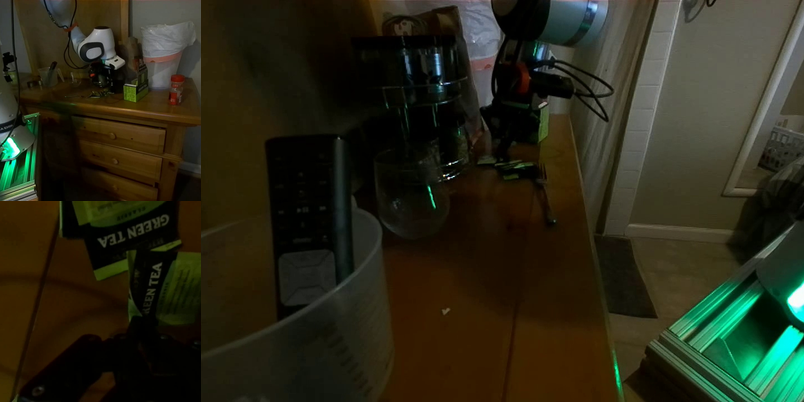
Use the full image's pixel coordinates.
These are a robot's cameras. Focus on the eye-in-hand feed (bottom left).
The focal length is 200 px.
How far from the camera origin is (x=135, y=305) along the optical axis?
0.513 feet

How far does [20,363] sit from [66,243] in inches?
4.17

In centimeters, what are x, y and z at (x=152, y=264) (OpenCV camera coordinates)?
(3.7, -2.5, 14.3)

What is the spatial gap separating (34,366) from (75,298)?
2.83 inches

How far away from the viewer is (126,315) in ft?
0.57

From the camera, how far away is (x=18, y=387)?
181 mm

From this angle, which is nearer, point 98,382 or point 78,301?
point 98,382

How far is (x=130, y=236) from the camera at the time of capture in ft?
0.47

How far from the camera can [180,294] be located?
16.1 centimetres

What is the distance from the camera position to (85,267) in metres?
0.15

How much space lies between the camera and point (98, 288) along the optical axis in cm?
15.7

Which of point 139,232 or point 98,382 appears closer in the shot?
point 98,382

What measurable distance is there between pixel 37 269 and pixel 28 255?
10mm

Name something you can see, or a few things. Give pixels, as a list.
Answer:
- green sachet [181,287]

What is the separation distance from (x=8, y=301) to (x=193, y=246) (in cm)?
14.5

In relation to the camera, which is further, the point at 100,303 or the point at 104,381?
the point at 100,303

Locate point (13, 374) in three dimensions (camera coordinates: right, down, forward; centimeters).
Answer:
(-7.4, 6.2, 17.4)

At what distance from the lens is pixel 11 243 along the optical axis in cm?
13.0
